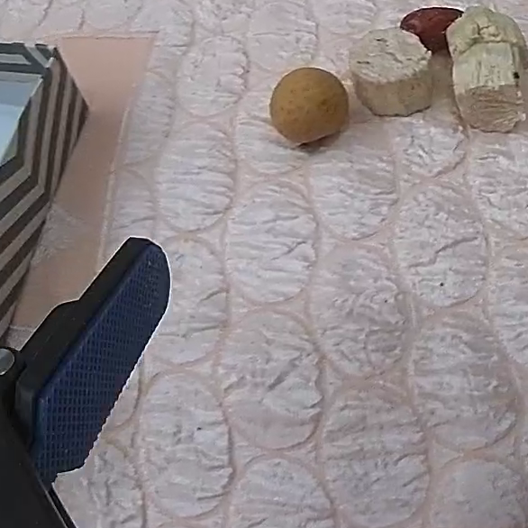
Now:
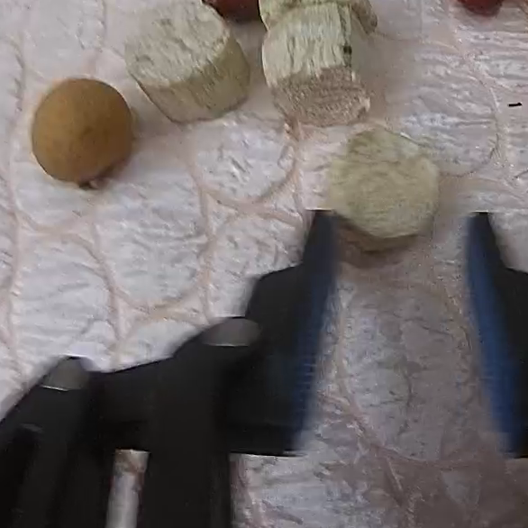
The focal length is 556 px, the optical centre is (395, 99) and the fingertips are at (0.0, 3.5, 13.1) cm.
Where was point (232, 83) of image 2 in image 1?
[425, 91]
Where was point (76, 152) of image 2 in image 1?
[312, 116]
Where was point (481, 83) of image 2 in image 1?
out of view
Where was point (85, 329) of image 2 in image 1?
[291, 248]
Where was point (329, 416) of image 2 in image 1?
[473, 330]
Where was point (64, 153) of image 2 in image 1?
[302, 116]
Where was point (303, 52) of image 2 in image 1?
[486, 73]
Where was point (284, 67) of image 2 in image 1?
[471, 81]
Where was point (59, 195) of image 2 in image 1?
[279, 153]
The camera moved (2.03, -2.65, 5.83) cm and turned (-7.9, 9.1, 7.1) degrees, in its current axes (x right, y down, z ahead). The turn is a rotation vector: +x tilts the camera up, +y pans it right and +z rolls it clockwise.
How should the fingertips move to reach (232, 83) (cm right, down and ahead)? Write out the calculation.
In image 1: (425, 91)
Lens distortion: small
Without the rotation = (425, 91) rotated by (7.9, -9.1, -7.1) degrees = (330, 15)
Parallax in x = 330 - 232 = 98 px
Pixels from centre = 330 - 395 = -65 px
Depth = (focal length * move right - pixels from centre * move ahead) / parallax = (556 * 2.03 - (-65) * 5.83) / 98 = (1128.68 - (-378.95)) / 98 = 1507.63 / 98 = 15.4 cm
Right of the camera: about -4.7 cm
Down from the camera: about -0.4 cm
From the fingertips = (right, down, depth) - fingertips = (-4.7, -0.4, 15.4) - (0.0, 3.5, 13.1) = (-4.7, -3.9, 2.3) cm
Between the fingers? no
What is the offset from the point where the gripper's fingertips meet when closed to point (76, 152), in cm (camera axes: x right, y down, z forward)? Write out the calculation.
In image 1: (312, 116)
Lens distortion: too large to triangulate
Depth by eye: about 11.9 cm
Right of the camera: about -7.8 cm
Down from the camera: about 1.3 cm
From the fingertips = (right, down, depth) - fingertips = (-7.8, 1.3, 11.9) - (0.0, 3.5, 13.1) = (-7.8, -2.2, -1.2) cm
Between the fingers? no
